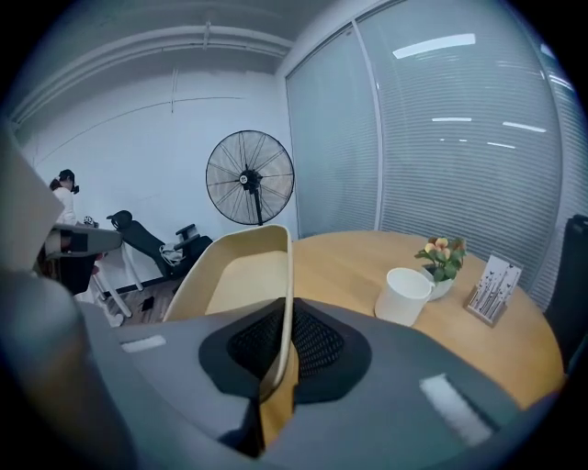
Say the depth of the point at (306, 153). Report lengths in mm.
1296 mm

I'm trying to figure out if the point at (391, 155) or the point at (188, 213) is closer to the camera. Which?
The point at (391, 155)

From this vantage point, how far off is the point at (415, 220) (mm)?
669 mm

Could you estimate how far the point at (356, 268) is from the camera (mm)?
373 mm

